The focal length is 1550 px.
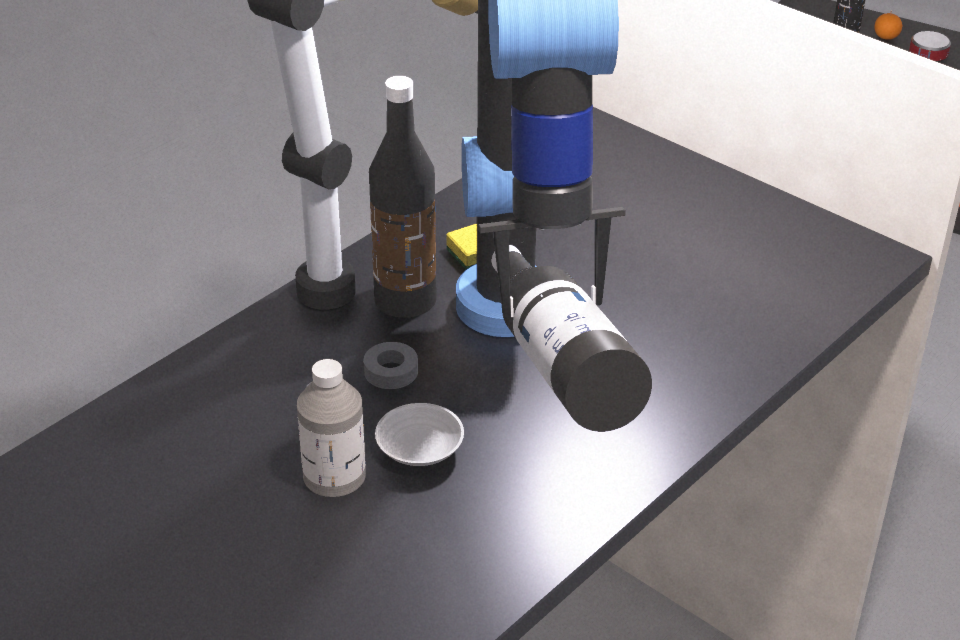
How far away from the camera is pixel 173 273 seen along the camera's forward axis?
3430 mm

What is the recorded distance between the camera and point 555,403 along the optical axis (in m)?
1.75

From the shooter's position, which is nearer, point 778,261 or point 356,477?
point 356,477

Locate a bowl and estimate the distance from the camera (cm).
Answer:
[419, 434], 170.2 cm

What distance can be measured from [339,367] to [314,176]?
290 millimetres

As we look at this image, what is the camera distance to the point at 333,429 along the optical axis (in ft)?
5.16

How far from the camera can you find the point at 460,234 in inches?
77.25

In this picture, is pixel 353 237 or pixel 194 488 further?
pixel 353 237

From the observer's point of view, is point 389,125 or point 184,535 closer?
point 184,535

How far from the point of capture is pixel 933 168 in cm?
191.3

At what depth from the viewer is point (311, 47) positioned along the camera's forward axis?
1.66 m

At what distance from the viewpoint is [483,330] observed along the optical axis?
72.36 inches

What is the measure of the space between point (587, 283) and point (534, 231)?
0.508 ft

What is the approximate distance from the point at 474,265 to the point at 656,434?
33.5cm

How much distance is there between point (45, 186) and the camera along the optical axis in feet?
12.13

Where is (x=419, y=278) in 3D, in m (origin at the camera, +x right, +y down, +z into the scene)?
(-0.072, -0.049, 1.840)

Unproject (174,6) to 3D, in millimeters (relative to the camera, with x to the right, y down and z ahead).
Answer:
(-873, -896, 4428)

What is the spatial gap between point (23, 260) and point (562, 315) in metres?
2.40
